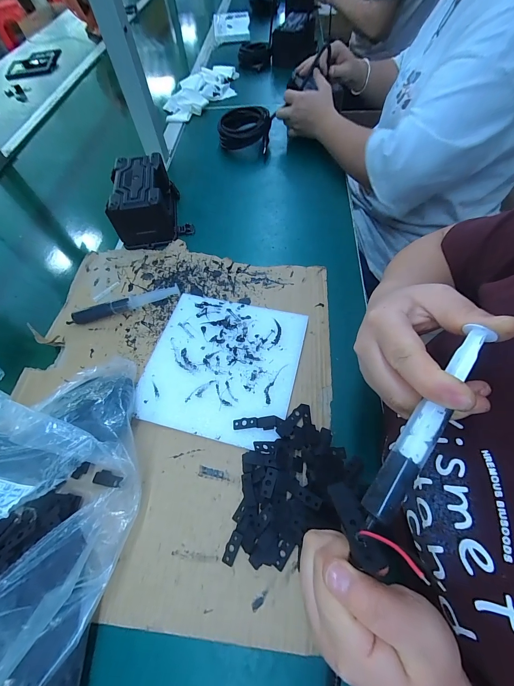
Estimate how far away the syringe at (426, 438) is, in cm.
15.7
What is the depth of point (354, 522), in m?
0.160
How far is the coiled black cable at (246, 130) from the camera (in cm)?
65.7
